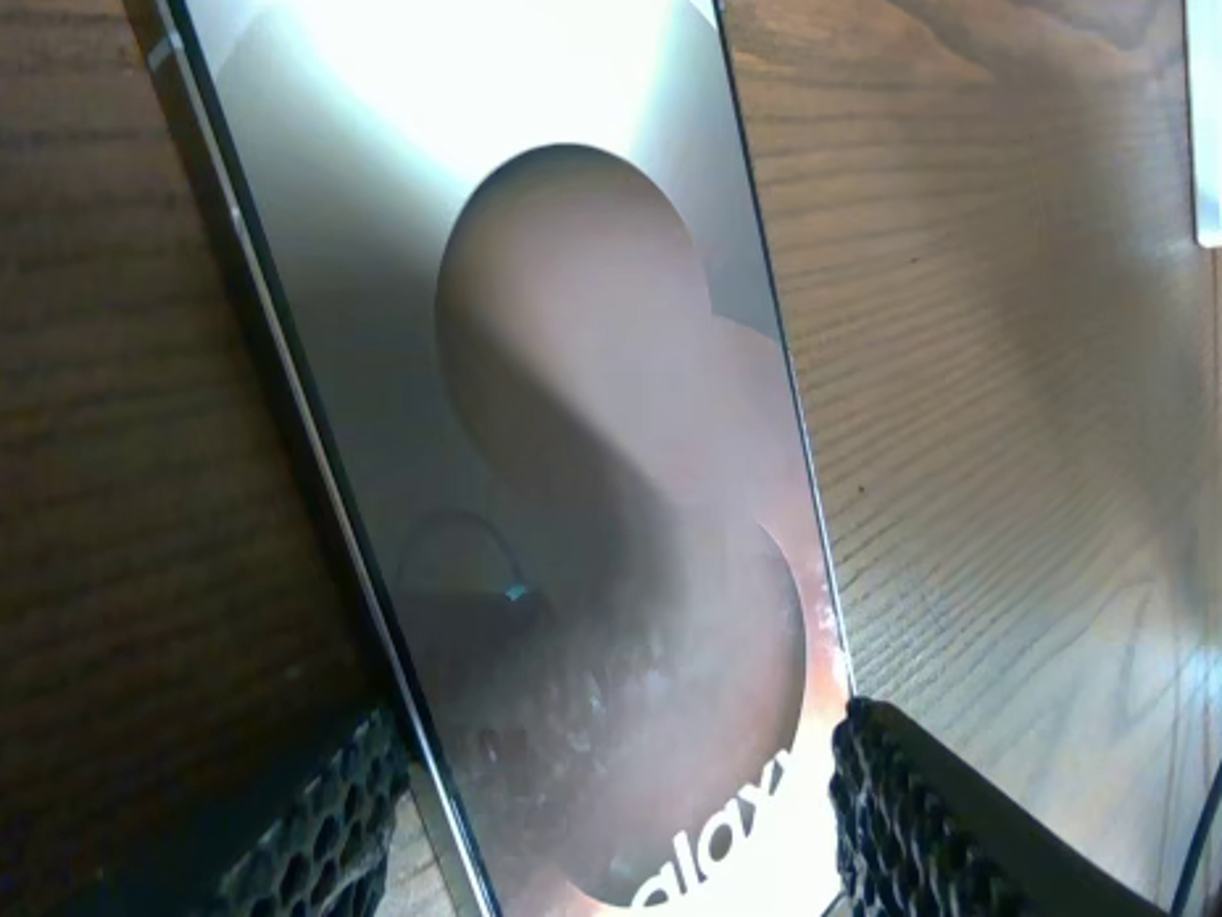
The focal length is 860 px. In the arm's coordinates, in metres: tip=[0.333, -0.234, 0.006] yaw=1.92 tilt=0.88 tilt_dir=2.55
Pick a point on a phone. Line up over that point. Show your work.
Phone: pixel (470, 127)
Where the gripper would land: (606, 749)
Offset right in the picture ≈ -0.011 m
Offset up in the picture ≈ 0.070 m
Picture right, in the arm's axes = (cos(yaw), sin(yaw)) = (cos(1.92), sin(1.92)) = (-0.342, 0.940)
Picture up, in the arm's axes = (-sin(yaw), cos(yaw)) = (-0.940, -0.342)
Move = offset right × picture right + offset up × picture up = -0.011 × (-0.342, 0.940) + 0.070 × (-0.940, -0.342) = (-0.062, -0.034) m
Goal = tip + move = (0.333, -0.234) + (-0.062, -0.034) = (0.271, -0.268) m
Length of the move = √((-0.062)² + (-0.034)²) = 0.071 m
Lined up before the move (within 0.02 m)? 0.071 ≥ 0.02, so no
